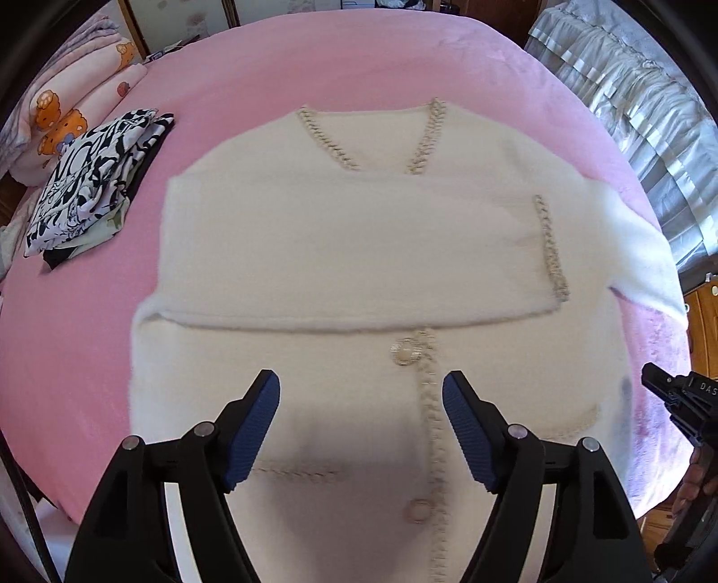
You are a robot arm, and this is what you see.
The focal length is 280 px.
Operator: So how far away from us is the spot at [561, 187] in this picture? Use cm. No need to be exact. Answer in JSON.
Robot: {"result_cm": 26}
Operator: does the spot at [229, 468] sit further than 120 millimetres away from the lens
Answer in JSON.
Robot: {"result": false}
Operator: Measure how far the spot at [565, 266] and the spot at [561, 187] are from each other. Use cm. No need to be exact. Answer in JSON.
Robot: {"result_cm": 12}
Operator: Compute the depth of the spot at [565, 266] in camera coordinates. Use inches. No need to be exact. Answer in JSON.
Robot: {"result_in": 9}
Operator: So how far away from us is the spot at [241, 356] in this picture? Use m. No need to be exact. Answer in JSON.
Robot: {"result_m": 0.20}
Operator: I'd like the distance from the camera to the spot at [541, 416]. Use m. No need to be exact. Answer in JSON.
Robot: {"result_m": 0.18}
